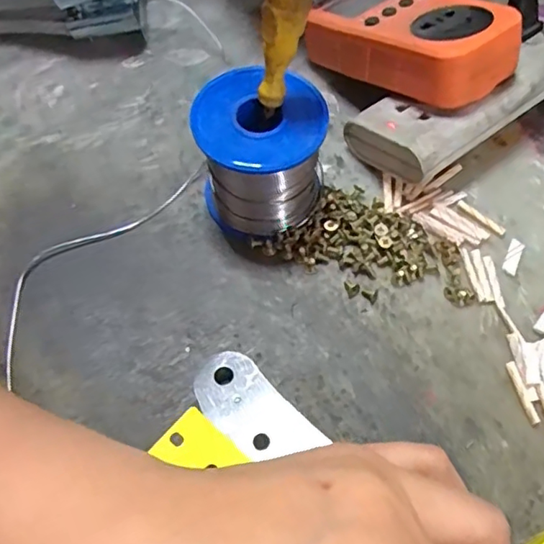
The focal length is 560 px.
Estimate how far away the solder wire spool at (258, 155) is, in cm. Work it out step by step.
Edges: (259, 66), (259, 236)
Real size ≈ 9.0 cm
Size in the image = 236 − 66 = 170 px
Depth = focal length × real size ÷ size in the image = 560 × 9.0 ÷ 170 = 29.6 cm
